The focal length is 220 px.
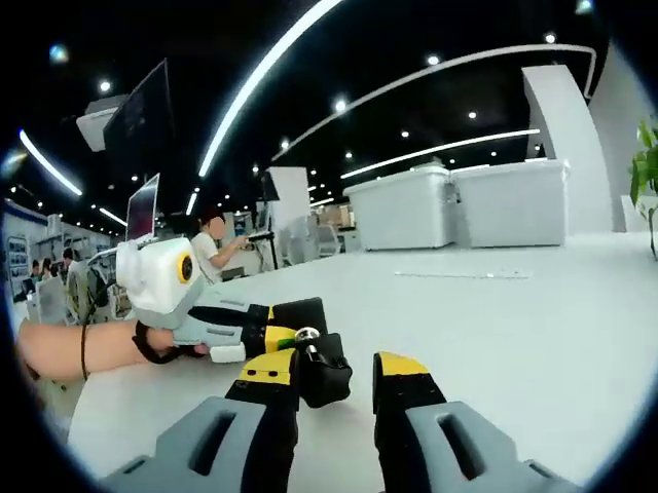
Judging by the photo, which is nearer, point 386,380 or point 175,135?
point 386,380

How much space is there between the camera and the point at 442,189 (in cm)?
66.6

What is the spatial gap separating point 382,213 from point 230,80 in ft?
8.880

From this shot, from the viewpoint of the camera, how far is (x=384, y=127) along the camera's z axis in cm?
398.3

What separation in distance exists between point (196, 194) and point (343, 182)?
376.3cm

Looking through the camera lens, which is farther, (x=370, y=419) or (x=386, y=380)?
(x=370, y=419)

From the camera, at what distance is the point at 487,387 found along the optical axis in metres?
0.096

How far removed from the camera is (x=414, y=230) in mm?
730

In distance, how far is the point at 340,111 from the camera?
10.002 ft

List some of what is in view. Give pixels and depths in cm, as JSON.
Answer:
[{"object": "knob", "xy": [324, 382], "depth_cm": 10.0}, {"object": "clamp", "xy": [303, 311], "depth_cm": 19.7}, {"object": "seated person", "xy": [211, 252], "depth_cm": 138.4}]

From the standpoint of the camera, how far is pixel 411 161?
4.855 meters

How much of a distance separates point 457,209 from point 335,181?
4.734m

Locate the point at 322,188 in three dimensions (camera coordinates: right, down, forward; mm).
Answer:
(-417, -1464, 5214)

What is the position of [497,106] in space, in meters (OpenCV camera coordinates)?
(3.025, -2.716, 2.642)

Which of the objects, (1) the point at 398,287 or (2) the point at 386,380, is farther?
(1) the point at 398,287

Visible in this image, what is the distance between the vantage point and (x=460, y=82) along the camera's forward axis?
90.32 inches

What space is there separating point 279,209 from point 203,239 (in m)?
3.207

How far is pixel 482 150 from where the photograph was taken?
4.182 metres
